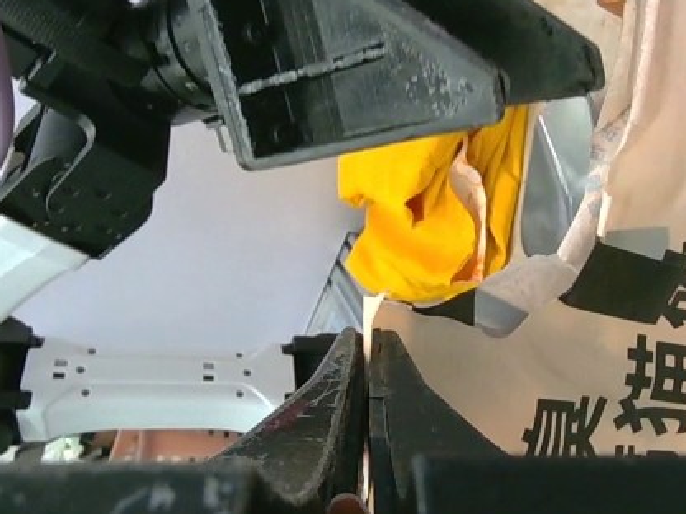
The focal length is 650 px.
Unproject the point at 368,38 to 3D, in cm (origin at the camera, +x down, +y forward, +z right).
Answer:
(-5.5, 16.2, 0.7)

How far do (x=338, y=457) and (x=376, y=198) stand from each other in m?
0.53

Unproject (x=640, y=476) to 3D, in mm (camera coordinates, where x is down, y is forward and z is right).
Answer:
(12, 33, 16)

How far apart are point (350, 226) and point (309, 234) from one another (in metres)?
0.06

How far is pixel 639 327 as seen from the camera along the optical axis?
16.7cm

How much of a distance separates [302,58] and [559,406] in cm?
11.5

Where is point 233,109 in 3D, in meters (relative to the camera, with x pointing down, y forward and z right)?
(-0.043, 0.188, -0.031)

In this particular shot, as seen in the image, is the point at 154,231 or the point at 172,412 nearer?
the point at 172,412

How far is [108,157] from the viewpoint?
283 millimetres

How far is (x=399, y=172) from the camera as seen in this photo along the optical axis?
55.7cm

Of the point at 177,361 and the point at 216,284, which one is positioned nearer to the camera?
the point at 177,361

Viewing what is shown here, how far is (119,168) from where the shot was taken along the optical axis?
28.9 cm

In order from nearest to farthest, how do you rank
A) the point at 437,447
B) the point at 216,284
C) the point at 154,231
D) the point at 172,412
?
the point at 437,447 < the point at 172,412 < the point at 154,231 < the point at 216,284

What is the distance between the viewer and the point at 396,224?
0.65 meters

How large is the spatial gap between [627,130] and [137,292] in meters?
0.73

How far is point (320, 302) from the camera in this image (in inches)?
34.87

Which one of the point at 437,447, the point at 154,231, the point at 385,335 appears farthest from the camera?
the point at 154,231

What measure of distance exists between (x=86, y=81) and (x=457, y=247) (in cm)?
34.7

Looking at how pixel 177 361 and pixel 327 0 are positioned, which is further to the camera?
pixel 177 361

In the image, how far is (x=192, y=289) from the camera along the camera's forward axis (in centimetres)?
82.6

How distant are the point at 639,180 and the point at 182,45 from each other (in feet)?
0.54

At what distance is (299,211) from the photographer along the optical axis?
82.4cm

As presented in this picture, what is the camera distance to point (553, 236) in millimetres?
450
